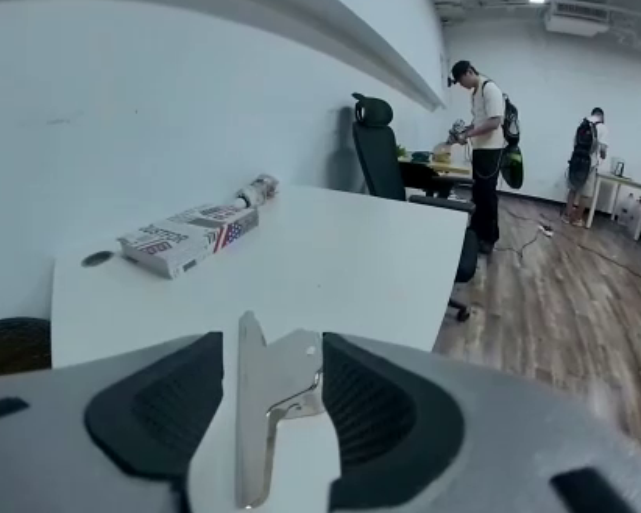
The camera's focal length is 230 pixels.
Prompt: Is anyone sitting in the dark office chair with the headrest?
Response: No, it's empty.

Prompt: between the metal clip located at [251, 404] and the point at [256, 314] which is further from camera
Return JSON.
Response: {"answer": "point at [256, 314]"}

Prompt: farther from camera: the point at [248, 35] than the point at [424, 88]? Return JSON.
Response: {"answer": false}

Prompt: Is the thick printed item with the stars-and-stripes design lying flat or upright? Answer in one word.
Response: Flat

Prompt: Find the distance between the point at [409, 89] and the metal clip located at [251, 404]. Measure in meters. Return JSON.
Response: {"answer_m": 2.871}

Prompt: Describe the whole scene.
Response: A gripper with black pads is in front of a white table, with a metal clip between its jaws. A thick printed book or box and a small clear bottle-like item lie on the table near the wall. In the background, two people wearing backpacks stand at other tables in a white-walled room with a wood-look floor.

